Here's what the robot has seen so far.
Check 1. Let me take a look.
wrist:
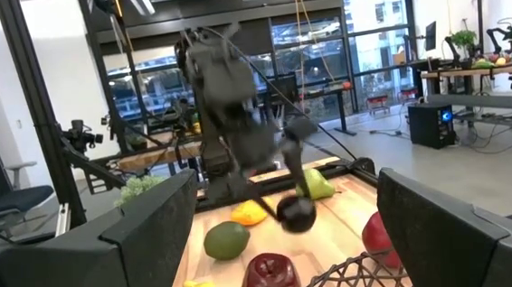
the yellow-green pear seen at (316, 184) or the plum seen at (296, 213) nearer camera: plum
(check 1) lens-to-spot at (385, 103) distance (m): 5.01
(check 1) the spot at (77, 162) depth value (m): 0.71
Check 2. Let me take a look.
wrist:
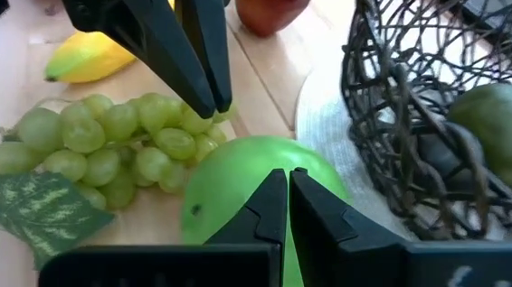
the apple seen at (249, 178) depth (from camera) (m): 0.12
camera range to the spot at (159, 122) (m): 0.17
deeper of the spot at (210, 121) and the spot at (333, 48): spot at (333, 48)
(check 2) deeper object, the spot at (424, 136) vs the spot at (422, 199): spot at (424, 136)
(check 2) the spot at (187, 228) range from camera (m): 0.13
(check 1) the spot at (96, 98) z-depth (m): 3.53
